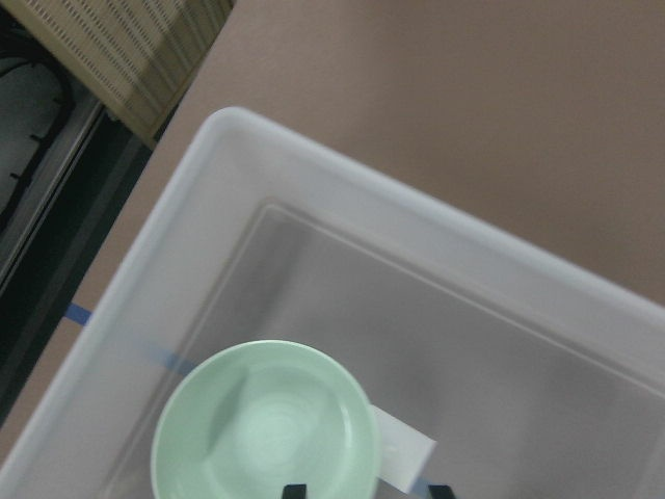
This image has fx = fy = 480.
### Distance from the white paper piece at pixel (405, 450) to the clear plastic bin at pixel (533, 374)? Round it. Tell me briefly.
Best guess: 4 inches.

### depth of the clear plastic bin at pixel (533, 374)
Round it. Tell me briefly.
12 inches, roughly.

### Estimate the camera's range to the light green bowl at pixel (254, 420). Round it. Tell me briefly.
Somewhere near 12 inches.

